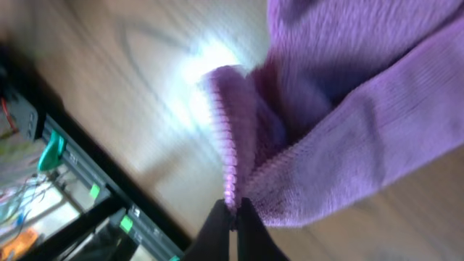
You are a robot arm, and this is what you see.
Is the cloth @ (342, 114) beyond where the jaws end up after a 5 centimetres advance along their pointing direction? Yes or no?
yes
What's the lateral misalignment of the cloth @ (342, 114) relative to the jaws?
7.6 centimetres to the right
